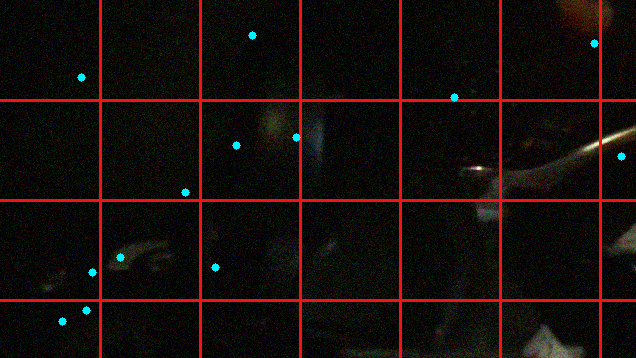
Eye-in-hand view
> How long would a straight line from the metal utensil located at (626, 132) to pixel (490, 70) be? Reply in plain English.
About 0.056 m.
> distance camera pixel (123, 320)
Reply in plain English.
Looks like 0.111 m.
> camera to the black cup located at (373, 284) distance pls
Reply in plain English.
The depth is 0.166 m.
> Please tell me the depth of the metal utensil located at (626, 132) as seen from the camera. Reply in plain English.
About 0.238 m.
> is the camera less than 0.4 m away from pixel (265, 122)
yes
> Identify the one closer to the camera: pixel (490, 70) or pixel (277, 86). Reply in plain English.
Pretty sure it's pixel (277, 86).
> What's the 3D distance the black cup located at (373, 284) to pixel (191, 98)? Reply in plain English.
Somewhere around 0.115 m.
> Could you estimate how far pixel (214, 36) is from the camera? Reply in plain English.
Pixel (214, 36) sits about 0.222 m away.
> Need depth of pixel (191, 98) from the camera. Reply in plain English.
I'd estimate 0.241 m.
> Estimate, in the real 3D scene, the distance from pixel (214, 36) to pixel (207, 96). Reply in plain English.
The distance is about 0.027 m.
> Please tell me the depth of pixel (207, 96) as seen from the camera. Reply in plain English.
Roughly 0.240 m from the viewpoint.
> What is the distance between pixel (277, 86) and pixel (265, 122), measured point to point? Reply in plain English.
It's about 0.009 m.
